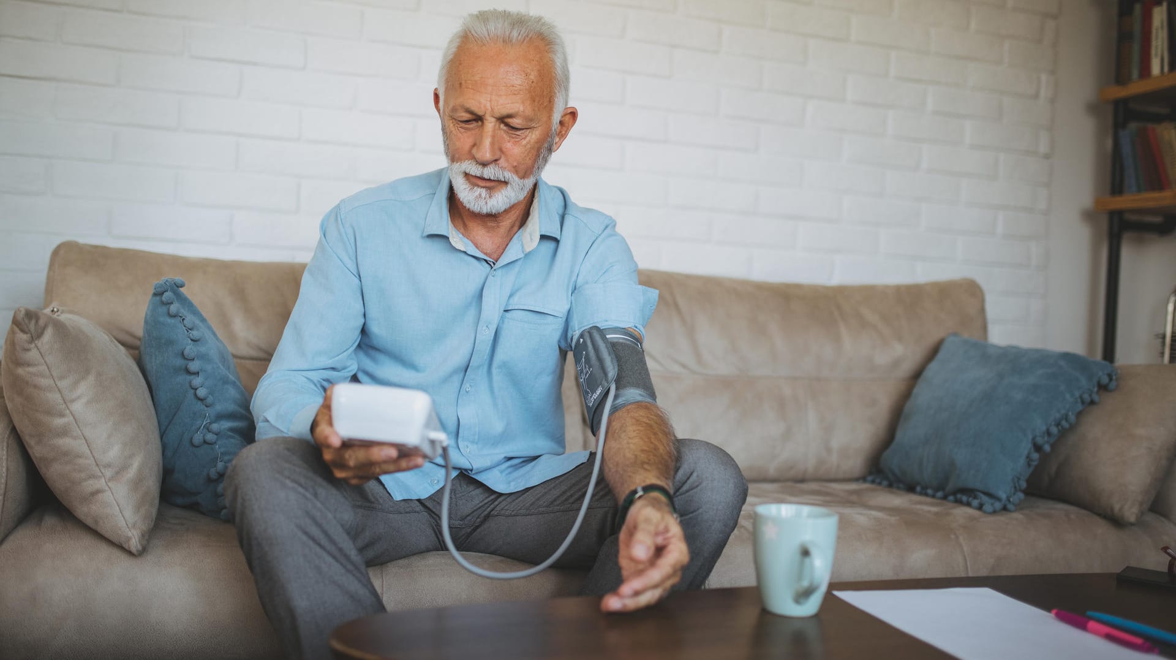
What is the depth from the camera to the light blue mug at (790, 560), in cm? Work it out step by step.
Edge pixels: (795, 503), (795, 617)
True span across the line of sight ≈ 11.4 cm
Span in pixels = 617 - 503 = 114 px
Focal length ≈ 890 px
Depth = focal length × true span / span in pixels = 890 × 11.4 / 114 = 89.0 cm
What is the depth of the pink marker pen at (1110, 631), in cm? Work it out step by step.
Edge pixels: (1051, 610), (1157, 652)
True span across the line of sight ≈ 11.3 cm
Span in pixels = √((1157 - 1051)² + (652 - 610)²) = 114 px
Depth = focal length × true span / span in pixels = 890 × 11.3 / 114 = 88.2 cm
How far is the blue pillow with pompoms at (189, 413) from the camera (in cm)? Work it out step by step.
Edge pixels: (177, 278), (218, 518)
True span across the line of sight ≈ 39.0 cm
Span in pixels = √((218 - 177)² + (518 - 278)²) = 243 px
Depth = focal length × true span / span in pixels = 890 × 39.0 / 243 = 142.8 cm
